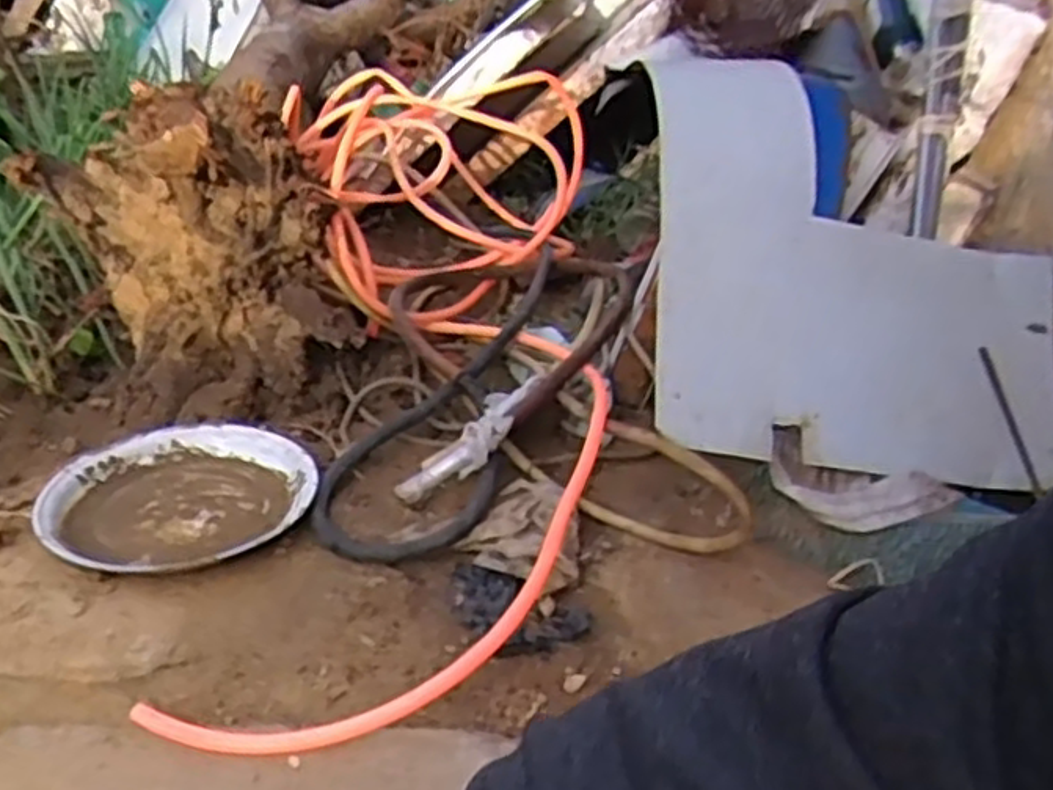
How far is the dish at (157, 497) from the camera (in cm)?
130.8
